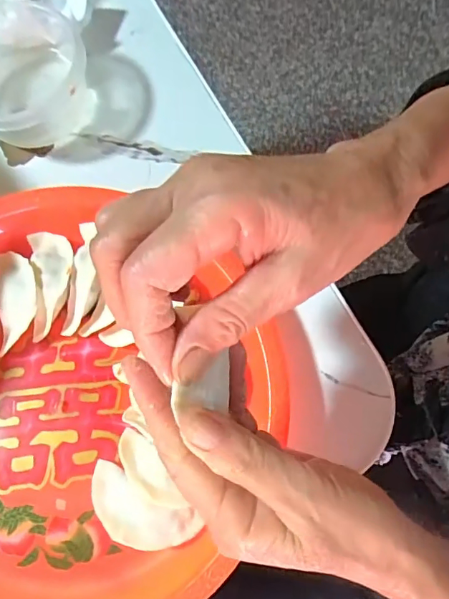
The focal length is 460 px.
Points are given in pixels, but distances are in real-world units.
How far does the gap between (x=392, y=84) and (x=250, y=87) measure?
0.318m

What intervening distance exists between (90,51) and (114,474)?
0.336 meters

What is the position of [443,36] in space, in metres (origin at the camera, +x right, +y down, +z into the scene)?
(0.484, -0.571, 1.099)

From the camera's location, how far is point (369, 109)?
1.101 meters

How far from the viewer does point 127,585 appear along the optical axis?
26.5 centimetres

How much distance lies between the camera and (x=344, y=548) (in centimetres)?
18.0

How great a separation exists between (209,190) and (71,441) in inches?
8.50

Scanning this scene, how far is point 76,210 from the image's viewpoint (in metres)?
0.343

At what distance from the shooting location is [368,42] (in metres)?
1.117

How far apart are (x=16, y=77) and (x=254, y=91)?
2.729 ft

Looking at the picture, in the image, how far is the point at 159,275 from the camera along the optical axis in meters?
0.168

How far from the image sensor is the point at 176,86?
1.287 feet

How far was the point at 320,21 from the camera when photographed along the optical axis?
45.09 inches

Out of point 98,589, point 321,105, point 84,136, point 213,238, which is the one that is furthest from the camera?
point 321,105

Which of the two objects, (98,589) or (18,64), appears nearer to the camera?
(98,589)

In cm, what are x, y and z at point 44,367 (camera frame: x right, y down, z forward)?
(-12.7, 4.9, 32.3)

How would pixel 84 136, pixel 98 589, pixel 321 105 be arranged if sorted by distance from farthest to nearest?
1. pixel 321 105
2. pixel 84 136
3. pixel 98 589

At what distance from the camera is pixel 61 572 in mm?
277

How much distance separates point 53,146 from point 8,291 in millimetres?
127

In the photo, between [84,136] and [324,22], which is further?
[324,22]

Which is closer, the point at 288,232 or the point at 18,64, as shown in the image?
the point at 288,232

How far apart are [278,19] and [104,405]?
1.122 metres

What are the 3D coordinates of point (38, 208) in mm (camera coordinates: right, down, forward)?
(-133, -63, 343)
